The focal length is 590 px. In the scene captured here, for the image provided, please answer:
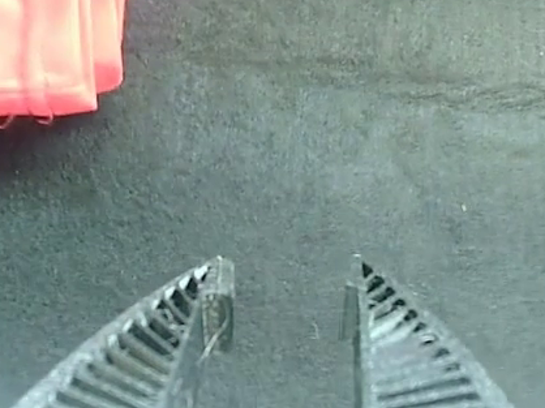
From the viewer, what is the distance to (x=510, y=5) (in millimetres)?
257

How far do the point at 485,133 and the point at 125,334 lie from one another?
0.182 meters

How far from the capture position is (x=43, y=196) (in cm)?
20.0

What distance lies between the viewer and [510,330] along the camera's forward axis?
0.223 metres

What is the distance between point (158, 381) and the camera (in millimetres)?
96

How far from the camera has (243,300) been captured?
0.206 meters

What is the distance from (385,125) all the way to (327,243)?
53mm

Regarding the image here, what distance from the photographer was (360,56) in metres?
0.236

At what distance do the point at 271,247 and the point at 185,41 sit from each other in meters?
0.085

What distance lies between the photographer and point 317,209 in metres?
0.218

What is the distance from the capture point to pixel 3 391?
185mm

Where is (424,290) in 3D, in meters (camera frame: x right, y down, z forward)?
(0.055, 0.031, 0.220)

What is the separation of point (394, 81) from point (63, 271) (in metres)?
0.144

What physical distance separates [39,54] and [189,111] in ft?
0.187

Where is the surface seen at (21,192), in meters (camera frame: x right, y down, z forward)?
(-0.085, -0.004, 0.199)

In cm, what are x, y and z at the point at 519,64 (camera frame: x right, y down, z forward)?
(10.3, -5.8, 25.1)

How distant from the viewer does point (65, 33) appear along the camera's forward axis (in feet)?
0.597

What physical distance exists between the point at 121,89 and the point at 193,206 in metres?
0.051
